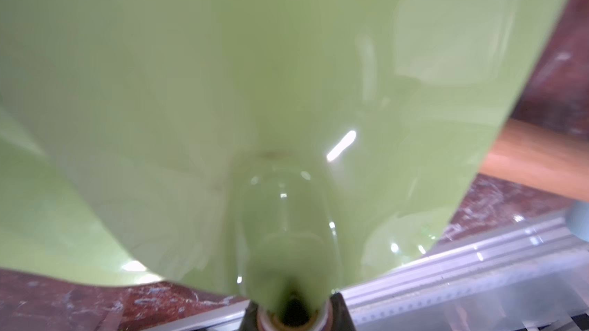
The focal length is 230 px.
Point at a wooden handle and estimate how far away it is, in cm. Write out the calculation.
Location: (549, 161)
Endpoints: (553, 193), (569, 136)
Span in pixels = sqrt((569 - 553)^2 + (193 - 136)^2) = 59 px
Real span ≈ 2.3 cm
Depth = focal length * real span / span in pixels = 230 * 2.3 / 59 = 9.0 cm
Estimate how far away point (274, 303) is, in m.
0.070
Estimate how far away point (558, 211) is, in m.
0.167
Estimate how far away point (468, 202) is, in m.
0.142
